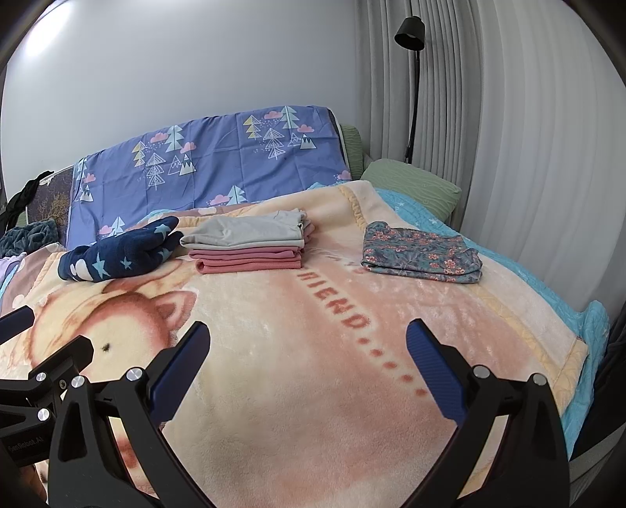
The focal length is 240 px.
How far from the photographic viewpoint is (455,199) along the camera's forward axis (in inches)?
29.14

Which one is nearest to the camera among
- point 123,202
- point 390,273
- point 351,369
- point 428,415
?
point 428,415

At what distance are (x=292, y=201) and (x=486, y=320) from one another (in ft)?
1.904

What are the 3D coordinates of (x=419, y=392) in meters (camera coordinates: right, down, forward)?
(0.109, 0.138, 0.193)

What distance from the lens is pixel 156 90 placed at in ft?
2.849

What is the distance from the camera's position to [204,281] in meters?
0.379

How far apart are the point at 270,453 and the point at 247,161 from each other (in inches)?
43.54

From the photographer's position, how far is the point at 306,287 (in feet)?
1.171

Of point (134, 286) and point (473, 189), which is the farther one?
point (473, 189)

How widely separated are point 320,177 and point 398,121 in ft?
1.814

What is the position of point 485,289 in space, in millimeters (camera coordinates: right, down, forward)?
(290, 58, 317)

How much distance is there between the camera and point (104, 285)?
1.215ft

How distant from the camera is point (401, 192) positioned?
88.5 centimetres

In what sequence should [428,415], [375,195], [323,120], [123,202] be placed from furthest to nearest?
[323,120], [123,202], [375,195], [428,415]

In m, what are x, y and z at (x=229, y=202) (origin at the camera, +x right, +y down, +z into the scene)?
(-0.348, -0.228, 0.991)

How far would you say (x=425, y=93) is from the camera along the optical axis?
82.8cm

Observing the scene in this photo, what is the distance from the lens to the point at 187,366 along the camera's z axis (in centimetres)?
8.3

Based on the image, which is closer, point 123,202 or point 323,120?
point 123,202

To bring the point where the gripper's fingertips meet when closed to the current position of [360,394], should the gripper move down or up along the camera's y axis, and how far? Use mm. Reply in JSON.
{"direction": "down", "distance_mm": 102}

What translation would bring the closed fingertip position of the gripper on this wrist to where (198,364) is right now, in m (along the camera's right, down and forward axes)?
(-0.052, 0.014, -0.035)

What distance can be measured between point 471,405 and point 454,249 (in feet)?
1.409

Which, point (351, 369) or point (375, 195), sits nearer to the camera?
point (351, 369)

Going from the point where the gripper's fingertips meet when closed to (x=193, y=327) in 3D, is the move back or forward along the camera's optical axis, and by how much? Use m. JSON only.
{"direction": "back", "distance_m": 0.032}

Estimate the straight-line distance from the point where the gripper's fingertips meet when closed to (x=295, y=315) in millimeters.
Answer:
183

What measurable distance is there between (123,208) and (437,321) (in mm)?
1229

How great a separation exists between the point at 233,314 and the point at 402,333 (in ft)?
0.725

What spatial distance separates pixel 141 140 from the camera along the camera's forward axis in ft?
2.845
